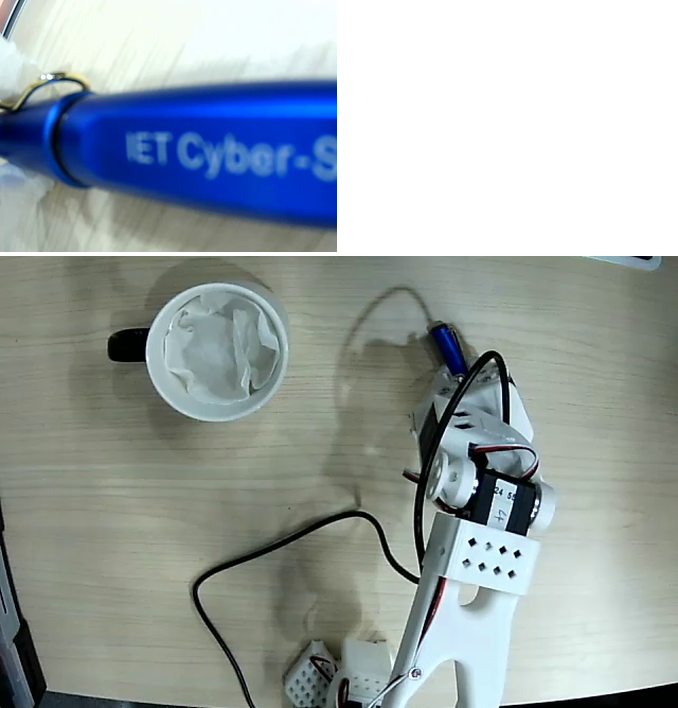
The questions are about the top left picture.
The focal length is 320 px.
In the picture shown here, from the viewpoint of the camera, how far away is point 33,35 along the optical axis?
94 millimetres

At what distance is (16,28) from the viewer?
116mm

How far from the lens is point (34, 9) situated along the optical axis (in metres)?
0.10
